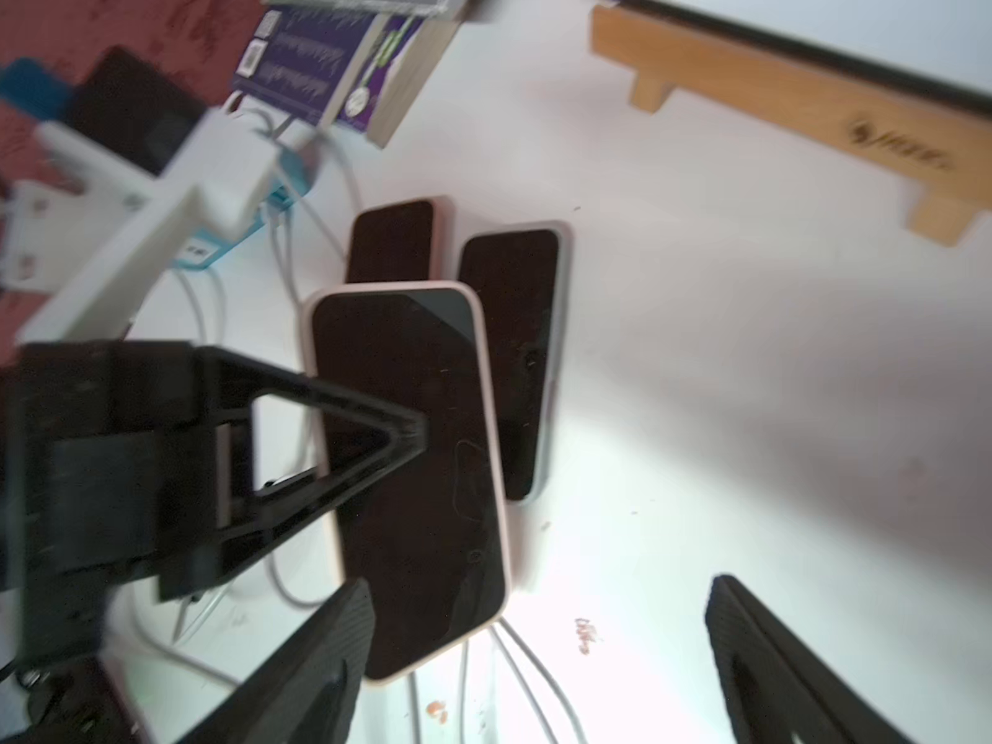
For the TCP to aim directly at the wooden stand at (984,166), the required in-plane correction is 0.14 metres right and 0.08 metres up.
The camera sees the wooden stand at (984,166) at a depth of 0.13 metres.
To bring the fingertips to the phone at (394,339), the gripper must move 0.06 metres left, 0.02 metres up and 0.10 metres forward.
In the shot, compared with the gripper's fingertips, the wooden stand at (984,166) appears higher.
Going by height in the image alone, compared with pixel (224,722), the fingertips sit higher.
